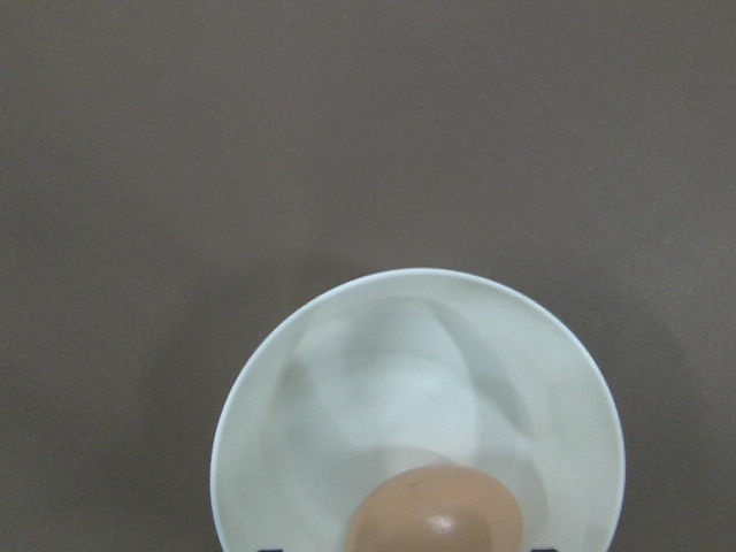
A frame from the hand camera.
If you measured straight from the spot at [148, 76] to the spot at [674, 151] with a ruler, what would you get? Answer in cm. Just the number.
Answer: 19.3
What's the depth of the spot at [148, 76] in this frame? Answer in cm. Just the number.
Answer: 18.7
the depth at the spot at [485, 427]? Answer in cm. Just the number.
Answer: 19.3
